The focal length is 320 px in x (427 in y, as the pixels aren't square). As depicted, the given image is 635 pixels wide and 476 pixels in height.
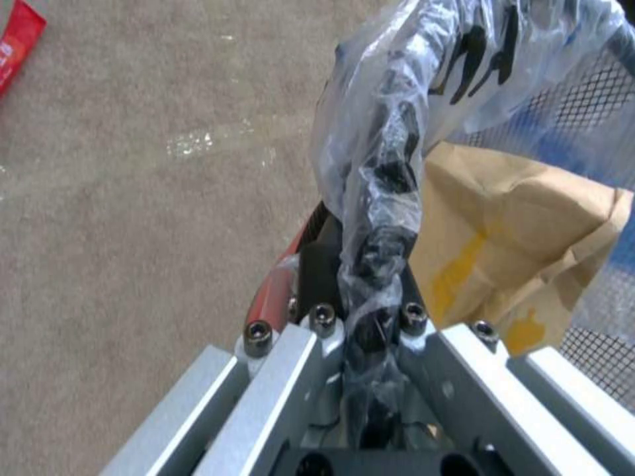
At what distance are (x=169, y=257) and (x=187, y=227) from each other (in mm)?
45

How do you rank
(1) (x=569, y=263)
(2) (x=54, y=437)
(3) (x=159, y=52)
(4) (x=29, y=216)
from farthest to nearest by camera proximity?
(3) (x=159, y=52)
(4) (x=29, y=216)
(2) (x=54, y=437)
(1) (x=569, y=263)

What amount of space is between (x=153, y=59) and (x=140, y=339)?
38.0cm

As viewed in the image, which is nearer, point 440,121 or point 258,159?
point 440,121

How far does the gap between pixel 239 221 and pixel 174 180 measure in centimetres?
11.3

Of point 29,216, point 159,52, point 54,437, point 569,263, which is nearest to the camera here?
point 569,263

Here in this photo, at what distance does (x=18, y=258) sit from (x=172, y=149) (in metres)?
0.23

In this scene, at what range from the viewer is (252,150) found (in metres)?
0.59

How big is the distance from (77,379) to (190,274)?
0.537ft

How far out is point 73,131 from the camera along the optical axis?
1.598 ft

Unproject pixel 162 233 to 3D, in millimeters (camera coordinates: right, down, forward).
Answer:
(-232, -2, 485)

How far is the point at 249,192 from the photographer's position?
562mm

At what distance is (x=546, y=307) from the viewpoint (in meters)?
0.12

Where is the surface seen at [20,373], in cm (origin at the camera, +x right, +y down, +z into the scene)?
(-34.4, 12.1, 37.3)

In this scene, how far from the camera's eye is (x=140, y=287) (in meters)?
0.45

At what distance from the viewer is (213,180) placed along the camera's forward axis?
54.5 centimetres

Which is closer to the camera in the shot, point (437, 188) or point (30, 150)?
point (437, 188)

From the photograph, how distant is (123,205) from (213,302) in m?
0.17

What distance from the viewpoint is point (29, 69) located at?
49.5 cm

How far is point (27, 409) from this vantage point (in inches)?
14.42

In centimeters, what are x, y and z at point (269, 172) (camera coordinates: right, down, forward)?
(-8.6, -8.6, 59.1)

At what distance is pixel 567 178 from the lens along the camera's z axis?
0.398ft

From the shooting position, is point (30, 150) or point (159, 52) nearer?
point (30, 150)
